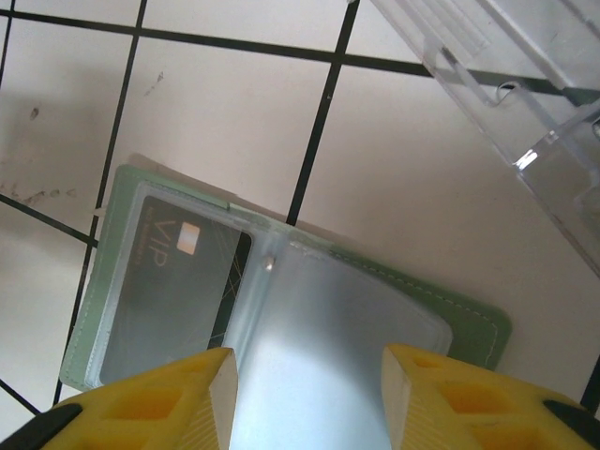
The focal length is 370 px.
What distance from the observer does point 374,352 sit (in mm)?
122

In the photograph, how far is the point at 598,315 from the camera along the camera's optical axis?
0.098 m

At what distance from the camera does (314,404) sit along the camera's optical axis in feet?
0.426

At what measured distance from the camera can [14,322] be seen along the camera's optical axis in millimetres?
203

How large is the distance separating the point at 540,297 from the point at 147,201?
0.145 meters

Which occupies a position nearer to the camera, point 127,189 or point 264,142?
point 264,142

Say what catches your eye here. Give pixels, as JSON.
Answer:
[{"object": "clear stand", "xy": [525, 103]}]

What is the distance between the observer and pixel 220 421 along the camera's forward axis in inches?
3.09

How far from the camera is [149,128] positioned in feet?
0.534

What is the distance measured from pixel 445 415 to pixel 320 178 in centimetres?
8.8

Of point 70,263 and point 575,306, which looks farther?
point 70,263

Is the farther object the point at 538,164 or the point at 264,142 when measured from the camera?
the point at 264,142

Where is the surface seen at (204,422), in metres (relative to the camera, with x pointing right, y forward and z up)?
(-0.017, 0.067, -0.035)

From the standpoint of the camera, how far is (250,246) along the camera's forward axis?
0.137 m

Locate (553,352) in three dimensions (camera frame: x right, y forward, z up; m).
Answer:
(0.071, 0.102, -0.034)

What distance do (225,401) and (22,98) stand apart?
0.210 m

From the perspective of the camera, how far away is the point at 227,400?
0.276 ft

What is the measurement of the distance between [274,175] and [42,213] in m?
0.138
